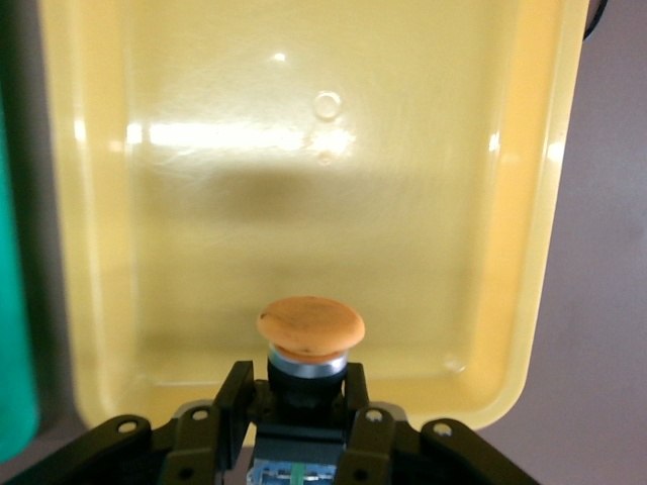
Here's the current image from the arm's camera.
### For this image, determine the depth of the surface at (120, 208). Use inches. Digits only.
8.3

### The surface at (523, 90) and the surface at (15, 75): which of them is farther from the lens?
surface at (523, 90)

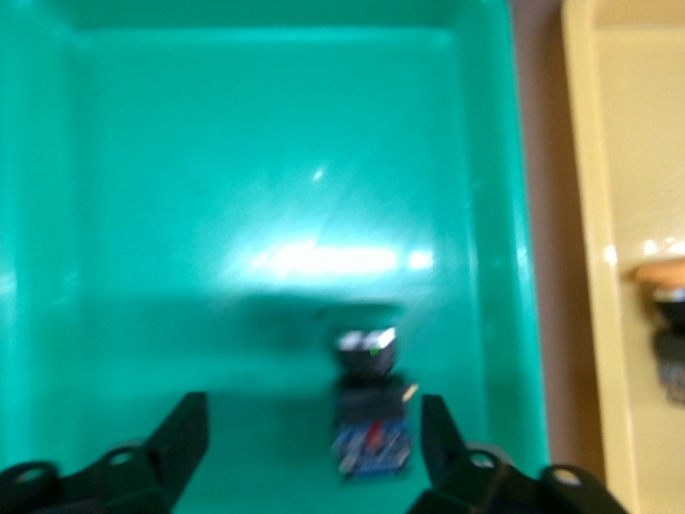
### For this image, determine the depth of the surface at (272, 432). Use inches. Digits only.
8.4

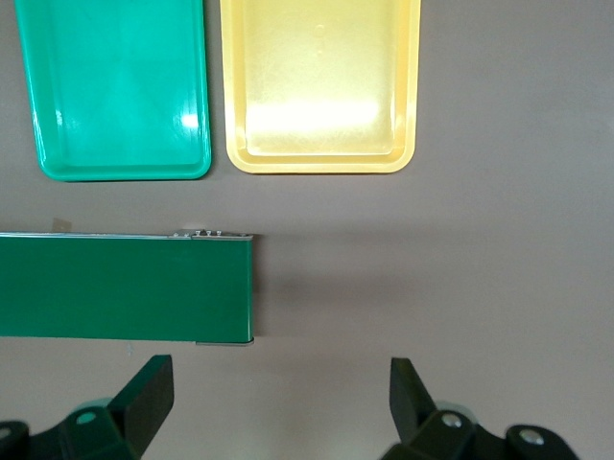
### For this image, determine the depth of the surface at (169, 142). Use inches. Digits only.
21.5

